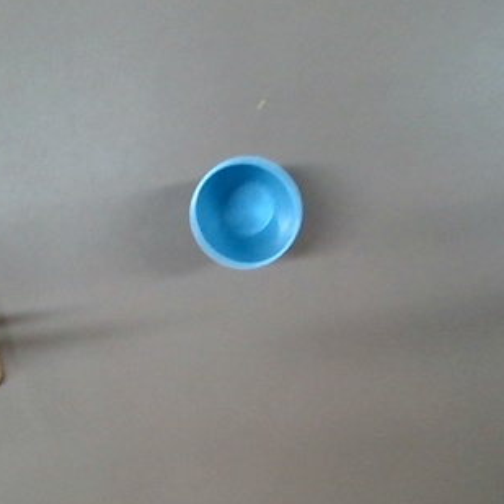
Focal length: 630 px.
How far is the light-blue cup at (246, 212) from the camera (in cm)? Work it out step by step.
Real size ≈ 8.8 cm
Edges: (190, 212), (302, 212)
Size in pixels = 302 - 190 = 112 px
Depth = focal length * real size / size in pixels = 630 * 8.8 / 112 = 49.5 cm
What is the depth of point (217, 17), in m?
0.52
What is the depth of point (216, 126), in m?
0.54
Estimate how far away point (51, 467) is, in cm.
62.0
